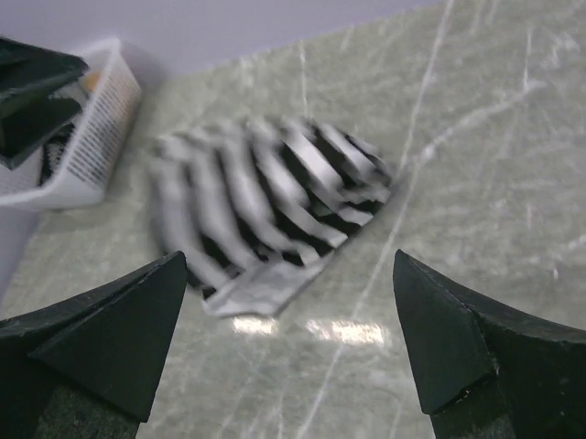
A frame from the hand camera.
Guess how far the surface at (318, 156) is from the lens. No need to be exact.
Roughly 17 inches.

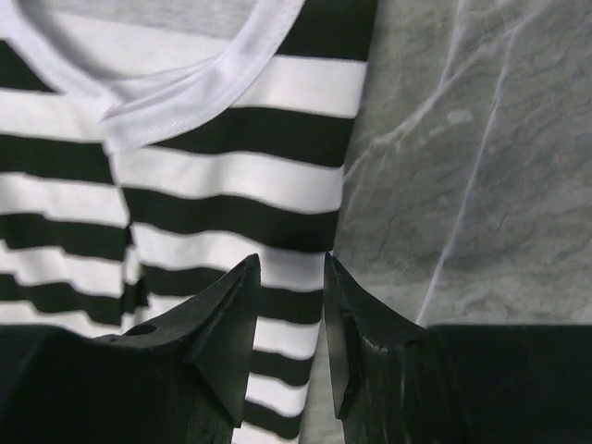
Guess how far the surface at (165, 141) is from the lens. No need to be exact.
Roughly 6 inches.

